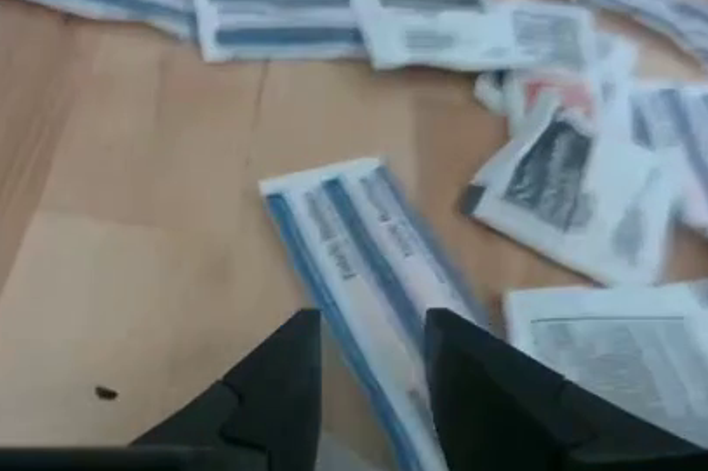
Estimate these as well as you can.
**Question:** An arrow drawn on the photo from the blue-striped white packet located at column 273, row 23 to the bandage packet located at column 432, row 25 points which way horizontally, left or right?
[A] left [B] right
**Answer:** [B] right

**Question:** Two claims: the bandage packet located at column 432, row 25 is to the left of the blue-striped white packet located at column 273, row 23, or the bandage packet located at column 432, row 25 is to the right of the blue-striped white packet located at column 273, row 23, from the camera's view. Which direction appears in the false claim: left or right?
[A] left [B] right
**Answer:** [A] left

